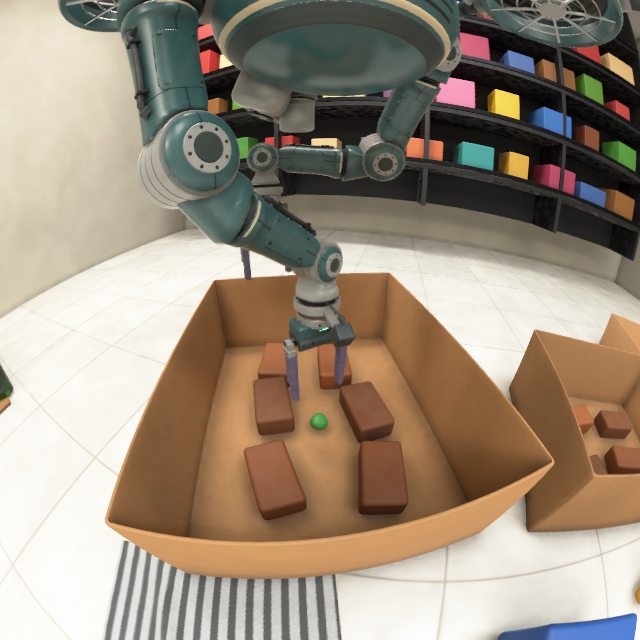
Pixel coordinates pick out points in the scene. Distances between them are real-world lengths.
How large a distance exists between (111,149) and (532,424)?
9.901 feet

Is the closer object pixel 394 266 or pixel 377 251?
pixel 394 266

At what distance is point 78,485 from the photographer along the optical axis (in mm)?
334

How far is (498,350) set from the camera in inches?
30.67

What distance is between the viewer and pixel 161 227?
2441 millimetres

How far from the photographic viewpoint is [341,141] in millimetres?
1715

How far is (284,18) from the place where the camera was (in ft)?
0.416

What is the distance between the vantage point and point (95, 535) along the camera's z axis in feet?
0.852

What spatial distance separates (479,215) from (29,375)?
3.026 meters

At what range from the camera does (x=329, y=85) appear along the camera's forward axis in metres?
0.227

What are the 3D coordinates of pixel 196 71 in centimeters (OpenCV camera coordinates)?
(-10.9, -22.0, 15.5)

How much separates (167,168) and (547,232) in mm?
2860

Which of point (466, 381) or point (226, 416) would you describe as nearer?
point (466, 381)

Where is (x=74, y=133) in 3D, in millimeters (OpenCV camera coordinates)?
(-1889, -1435, 1154)

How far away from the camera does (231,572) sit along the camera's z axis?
0.766ft

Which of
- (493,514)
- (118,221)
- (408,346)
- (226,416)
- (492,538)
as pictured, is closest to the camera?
(493,514)

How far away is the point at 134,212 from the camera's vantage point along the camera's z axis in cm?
204.4

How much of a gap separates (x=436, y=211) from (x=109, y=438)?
2.523m

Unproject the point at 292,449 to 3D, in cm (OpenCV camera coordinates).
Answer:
(-5.3, 24.8, 48.7)

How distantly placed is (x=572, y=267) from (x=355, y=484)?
2.947m

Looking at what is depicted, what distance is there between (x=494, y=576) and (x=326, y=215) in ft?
8.376

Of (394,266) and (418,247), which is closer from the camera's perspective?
(394,266)

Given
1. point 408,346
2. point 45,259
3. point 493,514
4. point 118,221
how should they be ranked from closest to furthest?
point 493,514 → point 408,346 → point 45,259 → point 118,221
